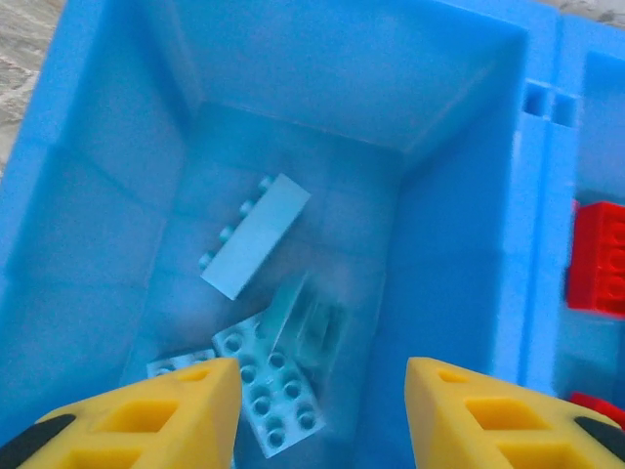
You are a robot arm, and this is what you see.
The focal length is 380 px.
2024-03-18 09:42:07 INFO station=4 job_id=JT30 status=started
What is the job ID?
The job ID is JT30.
you're the gripper. is the blurred brick at (x=308, y=327) less than 2 inches from your fingertips? True or false?
false
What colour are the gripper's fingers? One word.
Yellow
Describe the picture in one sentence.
A gripper with two fingers reaches over a blue bin holding a few light blue toy bricks, with red bricks in a neighbouring bin on the right.
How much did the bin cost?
The photo can't show what the bin cost.
